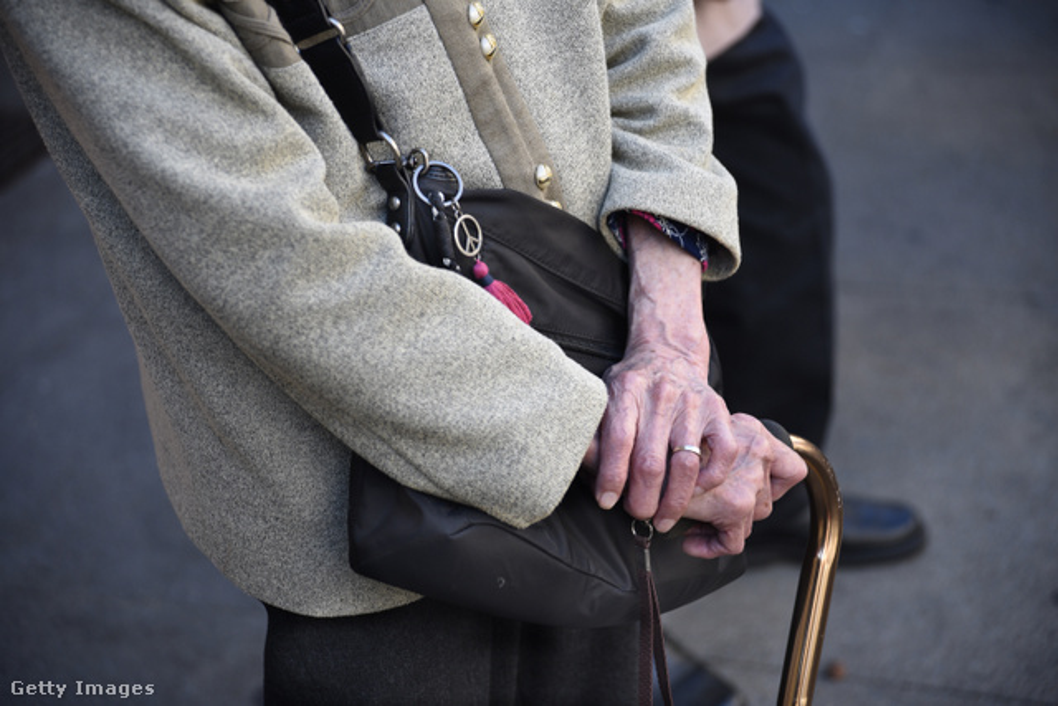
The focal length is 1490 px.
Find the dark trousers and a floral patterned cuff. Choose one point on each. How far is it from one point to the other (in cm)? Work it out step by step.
Dark trousers: pixel (774, 240), depth: about 170.9 cm
Floral patterned cuff: pixel (670, 230), depth: about 104.0 cm
Difference in the image plane: about 18.8 cm
Depth difference = 170.9 - 104.0 = 66.9 cm
Distance = sqrt(difference in the image plane^2 + depth difference^2) = sqrt(18.8^2 + 66.9^2) = 69.5 cm
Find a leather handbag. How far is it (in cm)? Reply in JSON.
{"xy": [577, 529], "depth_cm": 96.5}
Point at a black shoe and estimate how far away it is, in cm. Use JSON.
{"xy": [857, 534], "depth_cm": 180.1}
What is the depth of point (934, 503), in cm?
191.3
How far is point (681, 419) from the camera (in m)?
0.973
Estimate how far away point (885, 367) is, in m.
2.193
